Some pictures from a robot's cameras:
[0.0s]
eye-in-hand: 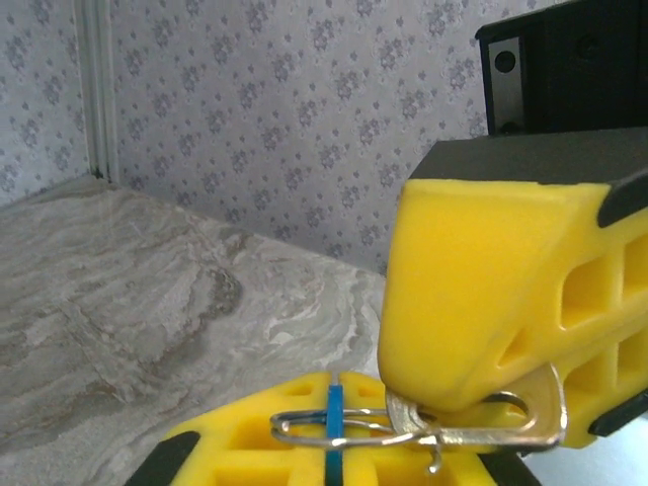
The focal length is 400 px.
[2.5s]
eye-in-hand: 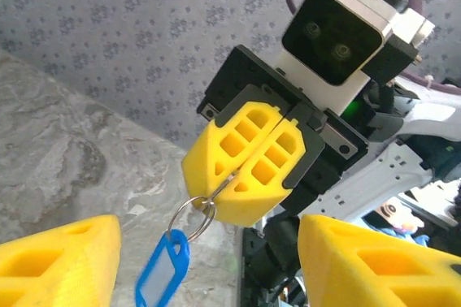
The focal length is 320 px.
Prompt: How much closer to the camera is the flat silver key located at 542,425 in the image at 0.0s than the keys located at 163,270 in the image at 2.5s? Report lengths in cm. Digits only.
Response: 7.5

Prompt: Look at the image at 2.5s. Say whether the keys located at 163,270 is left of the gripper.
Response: Yes.

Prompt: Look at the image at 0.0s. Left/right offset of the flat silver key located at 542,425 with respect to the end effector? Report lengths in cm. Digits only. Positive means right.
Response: 3.3

